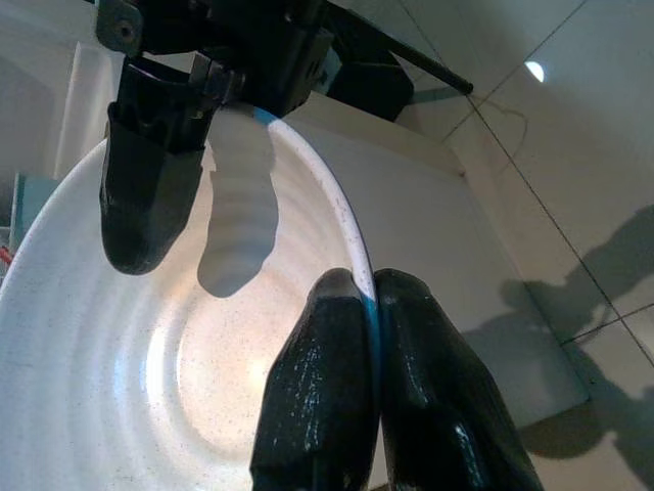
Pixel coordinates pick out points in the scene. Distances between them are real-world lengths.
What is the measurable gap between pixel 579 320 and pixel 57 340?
2.902ft

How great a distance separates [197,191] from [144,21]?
0.198ft

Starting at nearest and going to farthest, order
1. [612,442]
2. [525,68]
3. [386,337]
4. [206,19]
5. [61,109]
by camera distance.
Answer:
[386,337] → [206,19] → [61,109] → [612,442] → [525,68]

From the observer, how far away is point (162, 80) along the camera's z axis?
10.8cm

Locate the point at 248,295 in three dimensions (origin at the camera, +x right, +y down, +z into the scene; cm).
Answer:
(-2.9, 1.8, 14.9)

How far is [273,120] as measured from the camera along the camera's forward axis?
0.389ft

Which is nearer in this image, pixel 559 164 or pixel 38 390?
pixel 38 390

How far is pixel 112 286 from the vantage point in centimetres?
17.0

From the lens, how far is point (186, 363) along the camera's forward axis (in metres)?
0.160

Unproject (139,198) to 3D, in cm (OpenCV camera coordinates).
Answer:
(-5.8, -1.4, 12.7)

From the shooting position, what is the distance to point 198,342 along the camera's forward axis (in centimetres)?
15.9

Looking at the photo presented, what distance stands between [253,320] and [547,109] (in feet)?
3.147

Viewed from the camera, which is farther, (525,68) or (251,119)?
(525,68)

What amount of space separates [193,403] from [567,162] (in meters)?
0.920

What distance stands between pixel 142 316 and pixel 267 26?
120 millimetres

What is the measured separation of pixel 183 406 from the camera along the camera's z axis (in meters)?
0.155

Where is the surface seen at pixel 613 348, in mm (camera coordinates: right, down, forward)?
(518, 192, 759)

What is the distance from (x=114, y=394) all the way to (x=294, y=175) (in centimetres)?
11.5

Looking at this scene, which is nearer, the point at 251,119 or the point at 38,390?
the point at 251,119

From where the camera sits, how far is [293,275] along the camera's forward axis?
0.444 feet

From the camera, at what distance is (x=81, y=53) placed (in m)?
0.541

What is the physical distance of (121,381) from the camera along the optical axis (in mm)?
163

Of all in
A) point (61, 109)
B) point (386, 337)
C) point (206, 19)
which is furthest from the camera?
point (61, 109)
